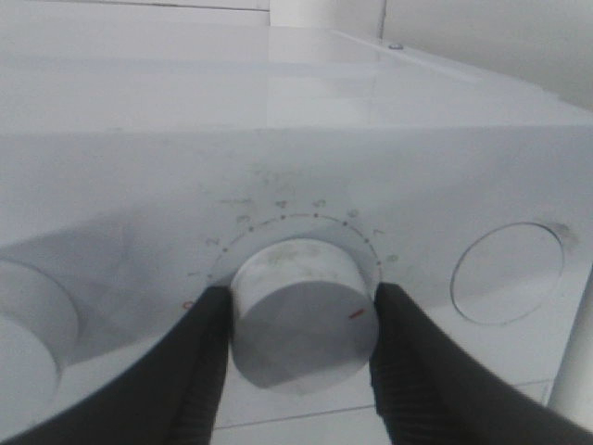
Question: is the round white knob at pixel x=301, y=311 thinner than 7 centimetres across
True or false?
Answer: True

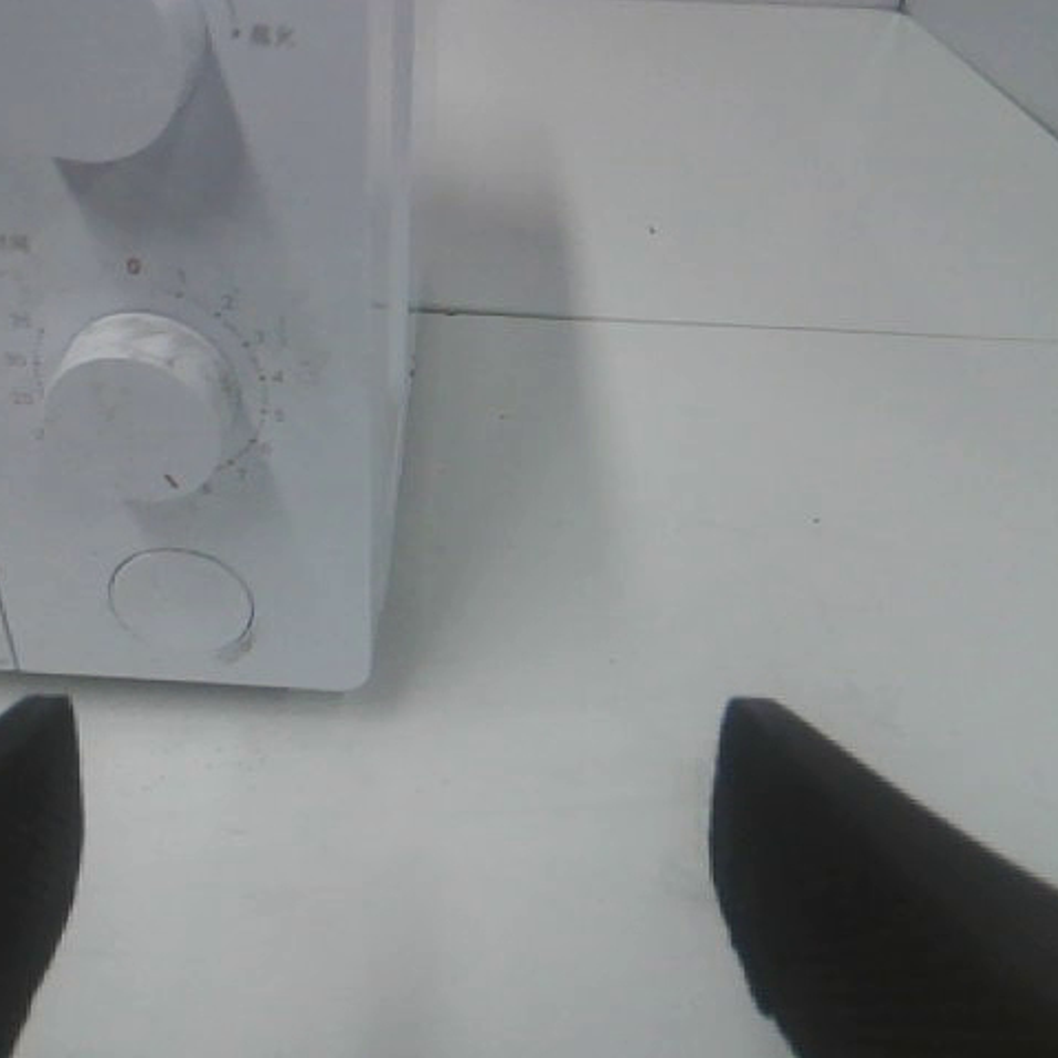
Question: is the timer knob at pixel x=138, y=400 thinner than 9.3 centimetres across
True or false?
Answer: True

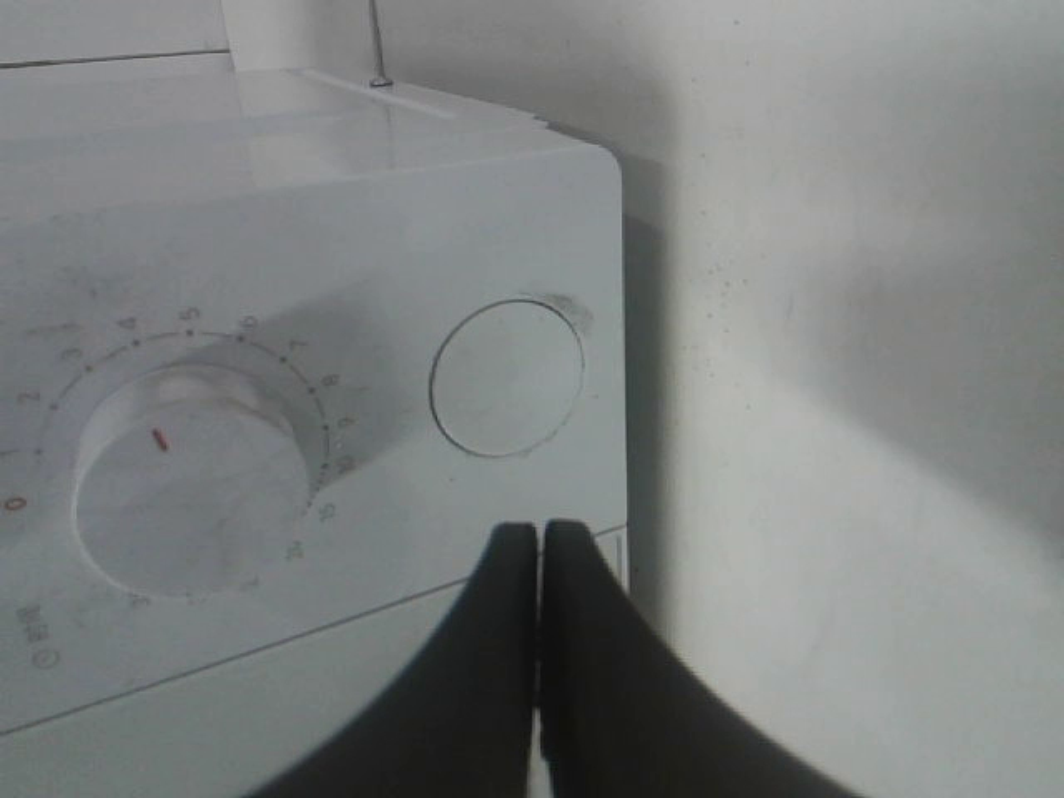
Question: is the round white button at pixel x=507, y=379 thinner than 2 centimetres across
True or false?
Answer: False

